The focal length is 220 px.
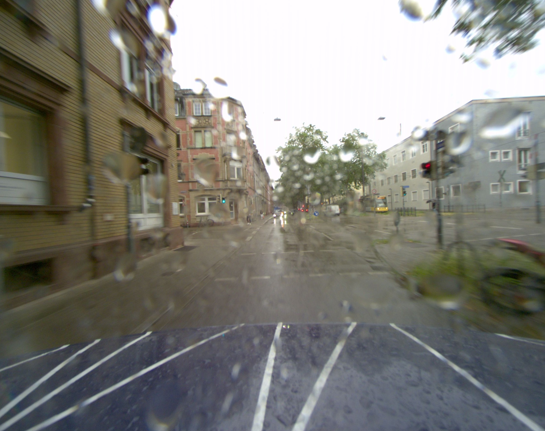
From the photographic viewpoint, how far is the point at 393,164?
144 ft

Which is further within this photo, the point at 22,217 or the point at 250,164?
the point at 250,164

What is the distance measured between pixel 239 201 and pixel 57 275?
1999 centimetres

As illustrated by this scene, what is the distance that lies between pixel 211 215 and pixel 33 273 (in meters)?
18.7

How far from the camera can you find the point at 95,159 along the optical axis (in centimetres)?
526

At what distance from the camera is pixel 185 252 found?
8605mm

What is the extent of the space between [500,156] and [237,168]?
30671mm

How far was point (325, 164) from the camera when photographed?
140 feet

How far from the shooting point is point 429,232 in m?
11.0

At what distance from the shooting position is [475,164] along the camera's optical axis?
25.0m

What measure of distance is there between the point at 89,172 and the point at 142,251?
278 centimetres

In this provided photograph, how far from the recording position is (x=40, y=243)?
4096mm

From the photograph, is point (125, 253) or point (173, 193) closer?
point (125, 253)

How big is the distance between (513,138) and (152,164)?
37.4 meters

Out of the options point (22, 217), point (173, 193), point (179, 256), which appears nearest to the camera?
point (22, 217)

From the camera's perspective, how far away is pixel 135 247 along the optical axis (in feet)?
20.9

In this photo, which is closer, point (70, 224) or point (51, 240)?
point (51, 240)

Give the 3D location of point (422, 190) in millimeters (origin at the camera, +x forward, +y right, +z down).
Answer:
(34692, 24604, -4167)

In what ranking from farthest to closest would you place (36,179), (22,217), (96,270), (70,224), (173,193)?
(173,193)
(96,270)
(70,224)
(36,179)
(22,217)

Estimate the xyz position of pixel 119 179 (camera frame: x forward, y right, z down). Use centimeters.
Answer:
(602, -409, -96)

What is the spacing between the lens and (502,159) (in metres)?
24.6

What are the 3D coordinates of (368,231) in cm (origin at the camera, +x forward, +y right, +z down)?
(1336, 596, 97)

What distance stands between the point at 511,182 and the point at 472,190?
4234 millimetres
